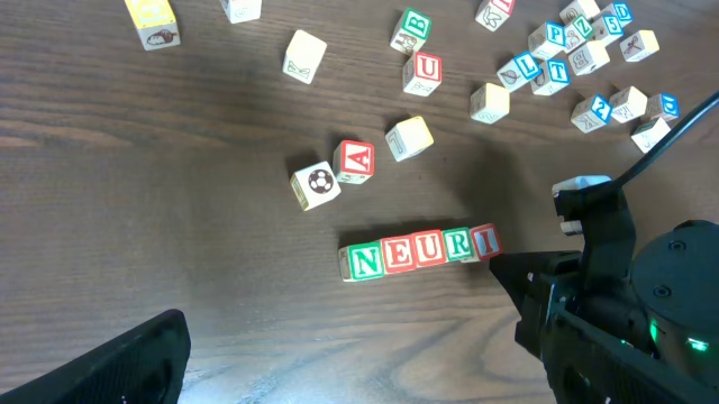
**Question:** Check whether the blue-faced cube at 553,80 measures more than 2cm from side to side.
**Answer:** Yes.

